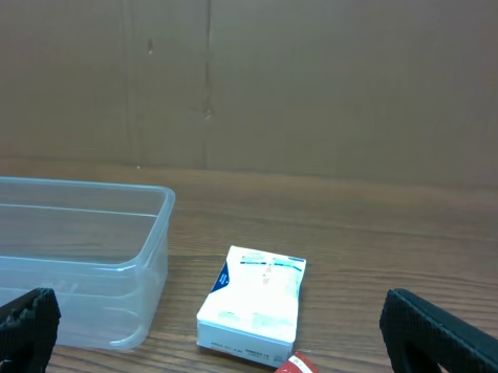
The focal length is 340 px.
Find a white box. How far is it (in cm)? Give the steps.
Position in the image: (246, 315)
Endpoints: (207, 297), (296, 314)
Span in the image = √((296 − 207)² + (314 − 297)²) = 91 px
True span ≈ 7.7 cm
Depth = focal length × true span ÷ span in the image = 340 × 7.7 ÷ 91 = 28.8 cm
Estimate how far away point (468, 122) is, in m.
0.56
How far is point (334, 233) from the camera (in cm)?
46.1
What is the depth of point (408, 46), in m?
0.53
